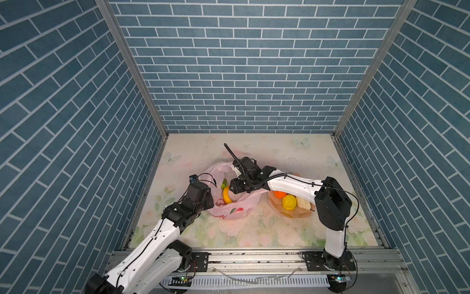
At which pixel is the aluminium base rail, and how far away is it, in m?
(227, 270), 0.742 m
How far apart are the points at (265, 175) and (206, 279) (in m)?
0.49
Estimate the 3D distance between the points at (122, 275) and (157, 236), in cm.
10.3
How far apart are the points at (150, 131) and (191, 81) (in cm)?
40.0
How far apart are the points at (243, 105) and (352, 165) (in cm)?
77.0
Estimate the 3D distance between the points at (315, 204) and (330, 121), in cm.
87.4
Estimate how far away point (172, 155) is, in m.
1.12
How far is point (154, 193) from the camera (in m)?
0.96
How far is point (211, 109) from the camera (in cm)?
111.9
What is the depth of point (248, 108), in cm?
110.7
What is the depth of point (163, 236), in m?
0.49
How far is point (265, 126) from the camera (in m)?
1.23
